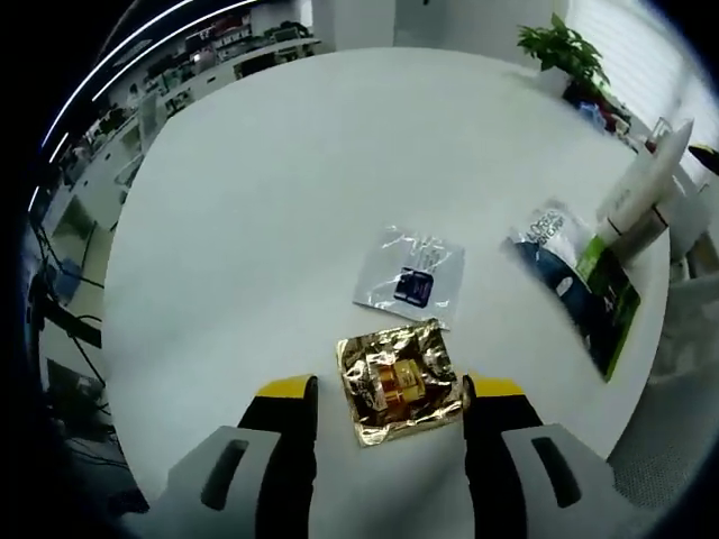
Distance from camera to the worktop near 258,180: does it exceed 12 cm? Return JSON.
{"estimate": true}
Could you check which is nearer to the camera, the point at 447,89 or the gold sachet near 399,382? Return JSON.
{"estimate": "gold sachet near 399,382"}
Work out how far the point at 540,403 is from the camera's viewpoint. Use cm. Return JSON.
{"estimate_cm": 11.4}
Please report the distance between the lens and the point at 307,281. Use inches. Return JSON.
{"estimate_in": 6.0}
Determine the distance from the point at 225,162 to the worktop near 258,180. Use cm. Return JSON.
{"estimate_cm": 8.8}
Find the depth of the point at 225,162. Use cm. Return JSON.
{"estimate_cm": 22.2}
